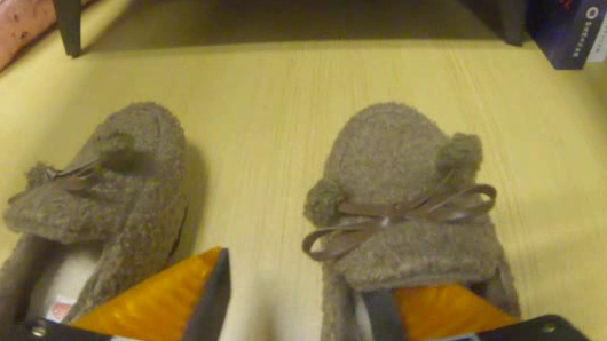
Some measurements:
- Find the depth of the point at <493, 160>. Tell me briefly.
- Relative to the camera, the point at <493, 160> sits at a depth of 237 millimetres.
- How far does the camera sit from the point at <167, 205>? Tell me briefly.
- The range from the camera to the point at <167, 205> is 191 millimetres.
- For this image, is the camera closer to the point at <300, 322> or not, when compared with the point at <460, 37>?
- Yes
